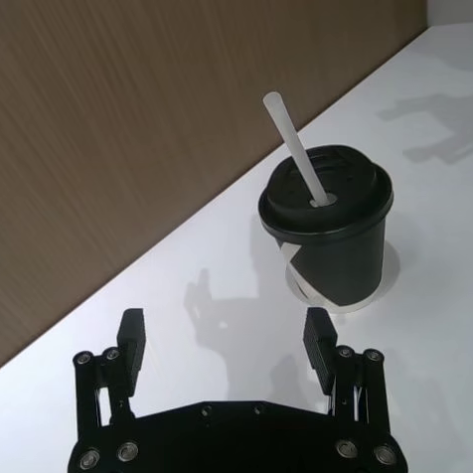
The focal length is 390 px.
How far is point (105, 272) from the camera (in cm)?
44.0
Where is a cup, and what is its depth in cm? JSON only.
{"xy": [332, 243], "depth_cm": 24.2}
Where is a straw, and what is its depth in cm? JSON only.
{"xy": [318, 194], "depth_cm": 23.5}
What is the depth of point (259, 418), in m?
0.120
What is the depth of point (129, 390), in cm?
15.0
